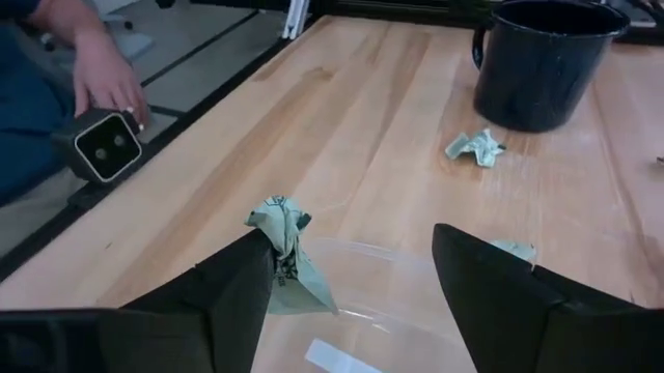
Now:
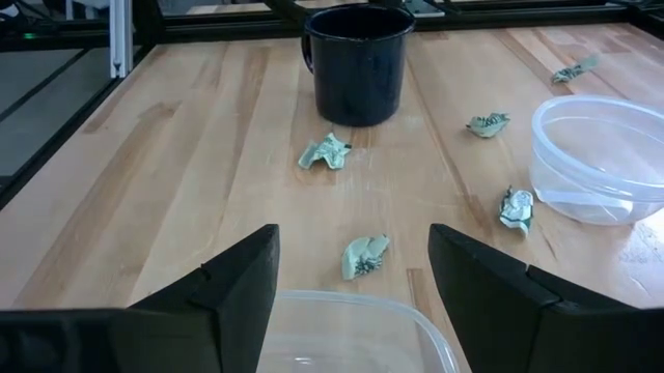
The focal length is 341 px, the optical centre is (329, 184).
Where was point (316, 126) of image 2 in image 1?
[470, 119]
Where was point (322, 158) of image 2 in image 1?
[472, 151]
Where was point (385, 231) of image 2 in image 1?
[530, 242]
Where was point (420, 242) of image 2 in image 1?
[569, 267]
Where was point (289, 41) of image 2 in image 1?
[454, 31]
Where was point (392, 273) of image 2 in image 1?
hidden
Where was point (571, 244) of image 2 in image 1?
out of view
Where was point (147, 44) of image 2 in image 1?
[317, 13]
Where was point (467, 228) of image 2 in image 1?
[635, 270]
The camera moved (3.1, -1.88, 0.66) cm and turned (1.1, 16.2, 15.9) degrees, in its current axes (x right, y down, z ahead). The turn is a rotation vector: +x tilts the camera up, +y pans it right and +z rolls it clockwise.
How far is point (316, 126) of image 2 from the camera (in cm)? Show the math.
In image 1: (470, 119)
Lens distortion: small
With the camera's turn undone = (470, 119) rotated by (-1.1, -16.2, -15.9) degrees = (347, 109)
Shift in x = 347 - 316 = 31 px
Pixels from centre = 347 - 329 = 18 px
Depth = (focal length * move right - pixels from centre * move ahead) / shift = (341 * 3.1 - 18 * 0.66) / 31 = (1057.1 - 11.88) / 31 = 1045.22 / 31 = 33.7 cm
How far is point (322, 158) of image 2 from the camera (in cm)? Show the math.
In image 1: (472, 151)
Lens distortion: small
With the camera's turn undone = (472, 151) rotated by (-1.1, -16.2, -15.9) degrees = (357, 137)
Shift in x = 357 - 322 = 35 px
Pixels from centre = 357 - 329 = 28 px
Depth = (focal length * move right - pixels from centre * move ahead) / shift = (341 * 3.1 - 28 * 0.66) / 35 = (1057.1 - 18.48) / 35 = 1038.62 / 35 = 29.7 cm
